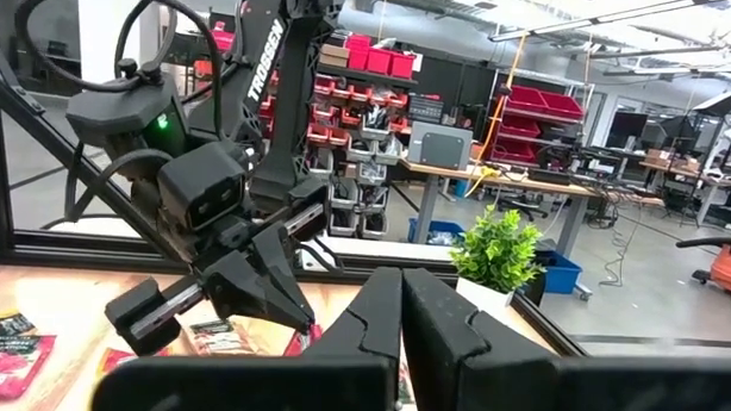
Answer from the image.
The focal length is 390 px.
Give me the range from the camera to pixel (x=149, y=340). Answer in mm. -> 258
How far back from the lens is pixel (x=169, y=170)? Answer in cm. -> 25.0
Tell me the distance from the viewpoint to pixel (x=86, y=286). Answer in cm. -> 46.2
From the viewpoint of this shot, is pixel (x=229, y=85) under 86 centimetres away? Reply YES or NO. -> YES
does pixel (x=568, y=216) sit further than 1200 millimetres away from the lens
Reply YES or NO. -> YES
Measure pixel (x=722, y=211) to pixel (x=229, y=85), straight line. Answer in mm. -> 5781
